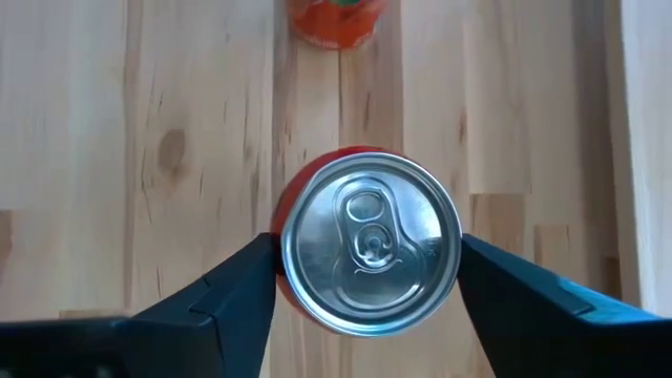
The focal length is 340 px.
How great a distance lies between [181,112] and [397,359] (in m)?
0.207

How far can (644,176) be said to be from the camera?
0.595 feet

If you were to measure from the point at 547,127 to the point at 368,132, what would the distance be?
4.73 inches

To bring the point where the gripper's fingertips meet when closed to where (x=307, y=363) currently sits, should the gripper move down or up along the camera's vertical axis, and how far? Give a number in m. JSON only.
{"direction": "down", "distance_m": 0.090}

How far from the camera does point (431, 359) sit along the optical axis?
0.217 meters

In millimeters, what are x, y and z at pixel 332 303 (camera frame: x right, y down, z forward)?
(-3, 31, 94)

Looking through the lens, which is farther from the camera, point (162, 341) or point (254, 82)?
point (254, 82)

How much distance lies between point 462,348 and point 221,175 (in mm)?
189

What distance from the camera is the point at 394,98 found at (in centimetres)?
21.9

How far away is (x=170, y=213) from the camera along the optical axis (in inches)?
8.27

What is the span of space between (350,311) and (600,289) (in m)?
0.216

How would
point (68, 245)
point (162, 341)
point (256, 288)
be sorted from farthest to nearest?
point (68, 245)
point (256, 288)
point (162, 341)

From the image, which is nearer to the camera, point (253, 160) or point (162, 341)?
point (162, 341)

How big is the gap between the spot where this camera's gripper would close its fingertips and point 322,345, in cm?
13.3

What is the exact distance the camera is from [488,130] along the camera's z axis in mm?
222

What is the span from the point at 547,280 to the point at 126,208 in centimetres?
22.4

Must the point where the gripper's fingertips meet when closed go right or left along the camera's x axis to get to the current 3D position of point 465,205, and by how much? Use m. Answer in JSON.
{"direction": "right", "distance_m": 0.069}

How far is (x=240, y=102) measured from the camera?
0.702 feet

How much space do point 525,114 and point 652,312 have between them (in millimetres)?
131

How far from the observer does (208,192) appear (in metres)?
0.212

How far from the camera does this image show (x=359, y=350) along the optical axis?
21.5 cm

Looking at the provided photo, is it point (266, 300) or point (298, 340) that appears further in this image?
point (298, 340)

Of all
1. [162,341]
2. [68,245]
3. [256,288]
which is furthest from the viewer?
[68,245]

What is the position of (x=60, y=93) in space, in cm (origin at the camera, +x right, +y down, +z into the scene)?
(-17.4, -5.9, 20.8)

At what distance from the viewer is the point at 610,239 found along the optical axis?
0.738ft

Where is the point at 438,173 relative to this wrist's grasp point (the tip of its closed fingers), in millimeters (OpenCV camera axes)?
(51, -29, 111)

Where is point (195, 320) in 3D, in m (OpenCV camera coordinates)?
(-0.024, 0.022, 0.056)
